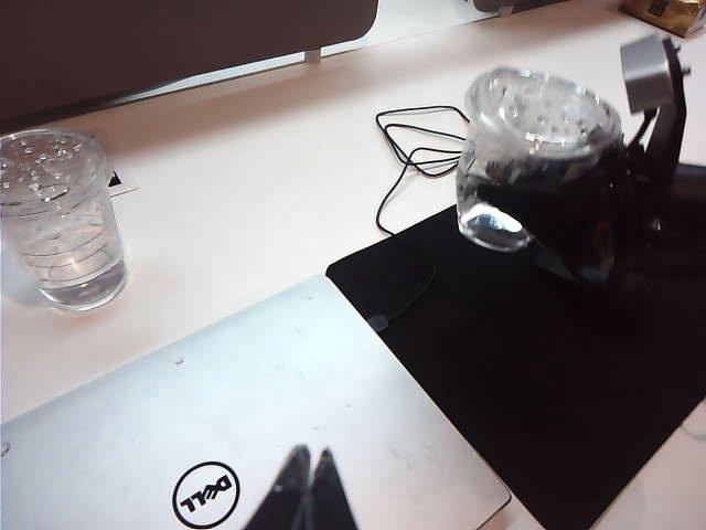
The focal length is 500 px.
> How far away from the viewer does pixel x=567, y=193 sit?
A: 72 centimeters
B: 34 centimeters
B: 34 centimeters
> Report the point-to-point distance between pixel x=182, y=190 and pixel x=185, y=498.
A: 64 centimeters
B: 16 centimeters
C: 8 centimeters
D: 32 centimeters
D: 32 centimeters
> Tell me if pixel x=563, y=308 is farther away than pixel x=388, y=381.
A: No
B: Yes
B: Yes
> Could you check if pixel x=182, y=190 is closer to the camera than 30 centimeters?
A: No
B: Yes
A: No
